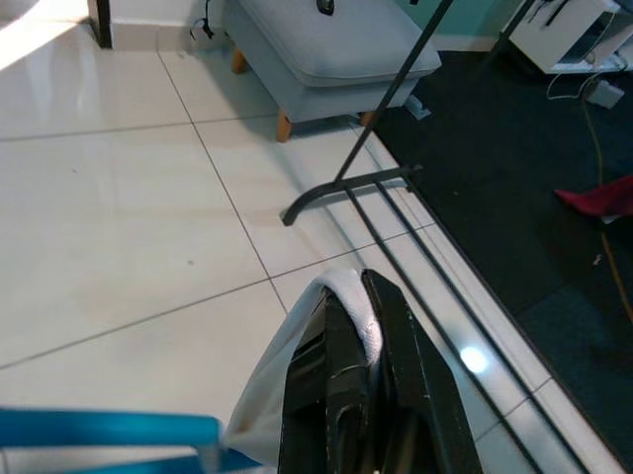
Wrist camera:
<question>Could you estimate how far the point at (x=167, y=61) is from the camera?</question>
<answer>Approximately 118 cm.</answer>
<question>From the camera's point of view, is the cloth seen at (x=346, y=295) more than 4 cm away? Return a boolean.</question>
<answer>True</answer>
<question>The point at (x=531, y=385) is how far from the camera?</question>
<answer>Looks like 95 cm.</answer>
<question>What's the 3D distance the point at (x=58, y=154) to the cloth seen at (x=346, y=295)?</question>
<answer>The distance is about 103 cm.</answer>
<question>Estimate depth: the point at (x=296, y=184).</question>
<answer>It's roughly 107 cm from the lens.</answer>
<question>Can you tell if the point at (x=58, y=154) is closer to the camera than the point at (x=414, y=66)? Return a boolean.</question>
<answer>True</answer>
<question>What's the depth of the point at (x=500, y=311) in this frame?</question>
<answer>104 cm from the camera.</answer>
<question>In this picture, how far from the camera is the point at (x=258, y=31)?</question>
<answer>It's roughly 98 cm from the lens.</answer>
